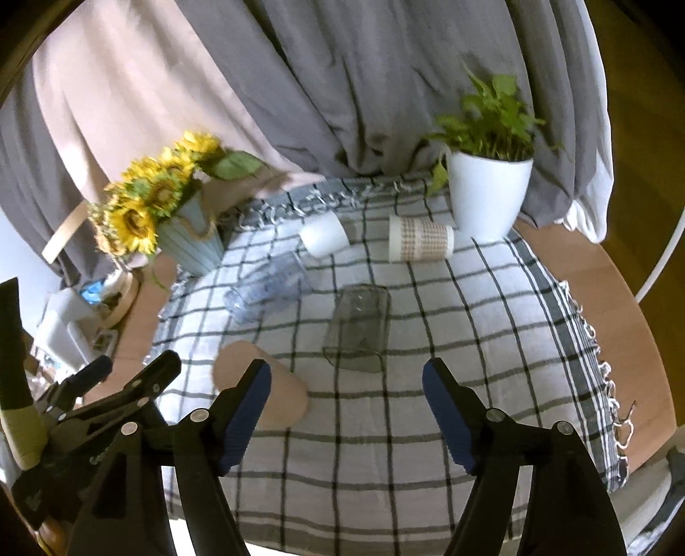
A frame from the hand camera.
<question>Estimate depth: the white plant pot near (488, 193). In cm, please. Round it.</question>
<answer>32 cm.</answer>
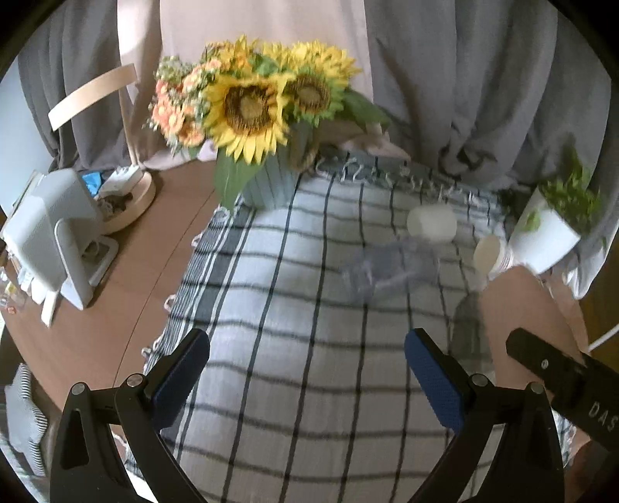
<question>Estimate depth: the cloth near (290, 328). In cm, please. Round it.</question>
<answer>27 cm.</answer>
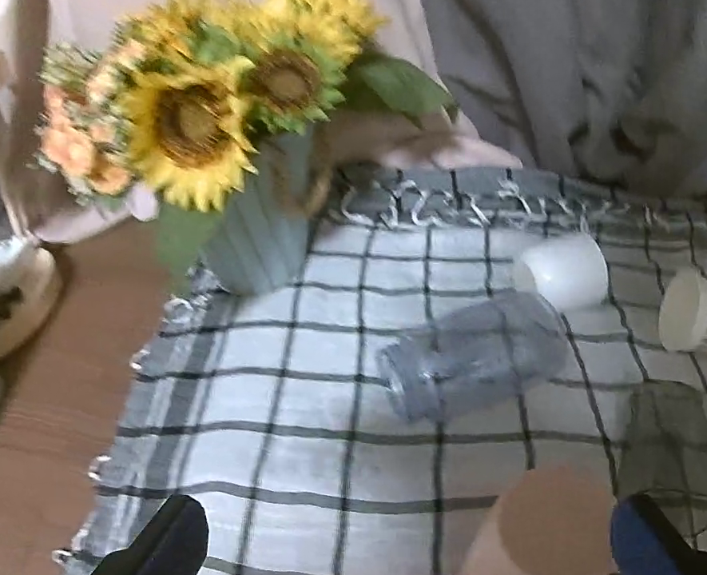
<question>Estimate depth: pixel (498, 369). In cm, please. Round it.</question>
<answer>31 cm.</answer>
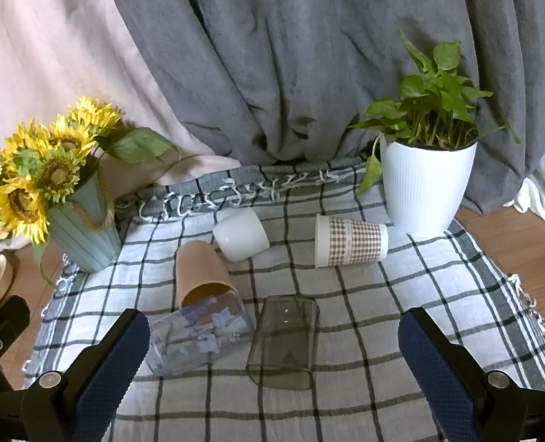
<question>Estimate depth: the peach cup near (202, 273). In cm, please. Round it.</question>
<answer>38 cm.</answer>
